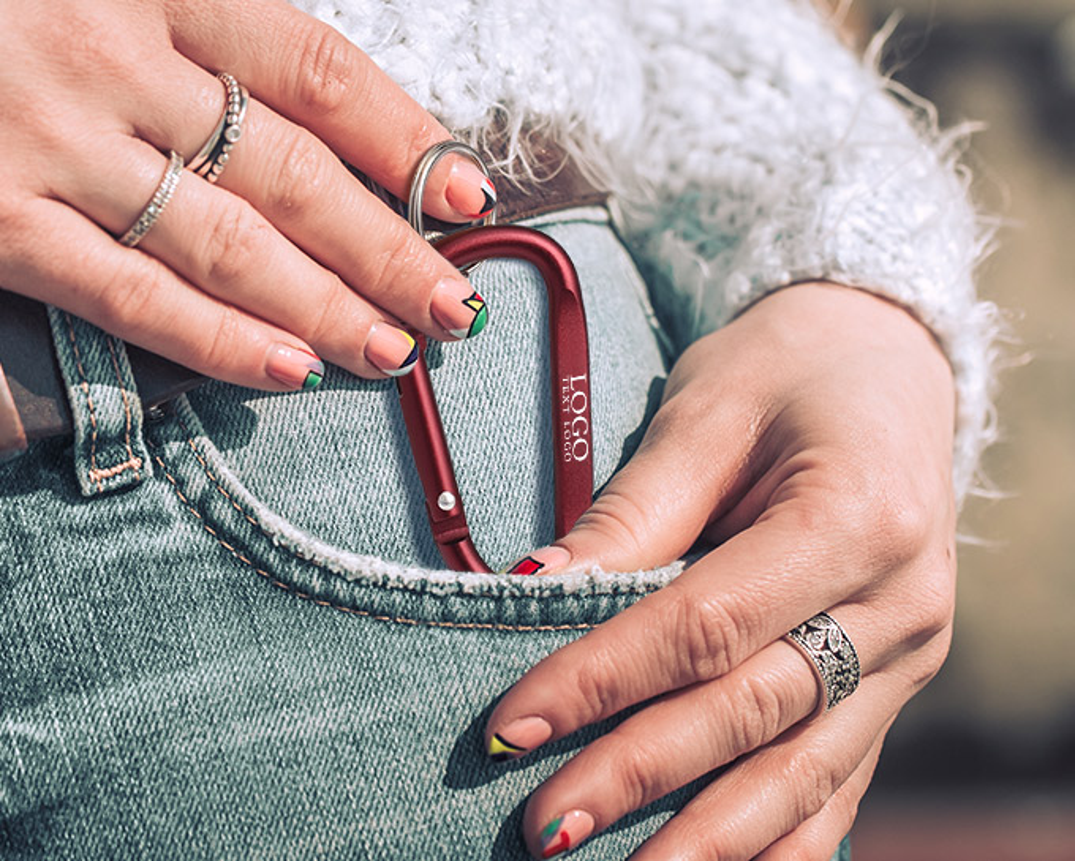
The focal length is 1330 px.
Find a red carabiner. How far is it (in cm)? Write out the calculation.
Position in the image: (563, 394)
Endpoints: (475, 567), (541, 233)
Apparent size = sqrt((541 - 475)^2 + (567 - 233)^2) = 340 px
Real size ≈ 7.2 cm
Distance from the camera = focal length * real size / apparent size = 1330 * 7.2 / 340 = 28.2 cm
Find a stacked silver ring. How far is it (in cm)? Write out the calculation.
Position in the image: (223, 131)
Endpoints: (206, 179), (241, 84)
Apparent size = sqrt((241 - 206)^2 + (179 - 84)^2) = 101 px
Real size ≈ 1.8 cm
Distance from the camera = focal length * real size / apparent size = 1330 * 1.8 / 101 = 23.7 cm
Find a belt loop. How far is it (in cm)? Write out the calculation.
Position in the image: (100, 406)
Endpoints: (78, 318), (120, 488)
Apparent size = sqrt((120 - 78)^2 + (488 - 318)^2) = 175 px
Real size ≈ 3.1 cm
Distance from the camera = focal length * real size / apparent size = 1330 * 3.1 / 175 = 23.6 cm
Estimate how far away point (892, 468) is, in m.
0.274
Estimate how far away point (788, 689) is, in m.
0.260
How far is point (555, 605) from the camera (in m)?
0.252
